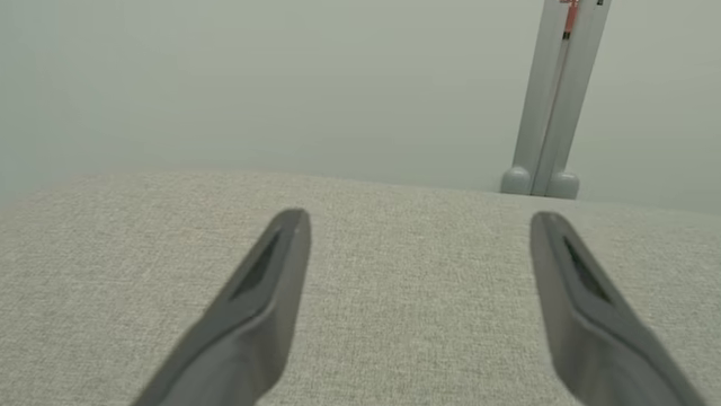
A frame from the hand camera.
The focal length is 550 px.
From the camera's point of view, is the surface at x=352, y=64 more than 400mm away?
yes

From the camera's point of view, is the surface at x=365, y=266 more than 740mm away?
no

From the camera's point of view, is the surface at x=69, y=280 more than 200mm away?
yes

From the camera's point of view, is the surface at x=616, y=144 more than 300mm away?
yes

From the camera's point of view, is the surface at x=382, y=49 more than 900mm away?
no

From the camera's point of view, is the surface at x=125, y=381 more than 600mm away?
no

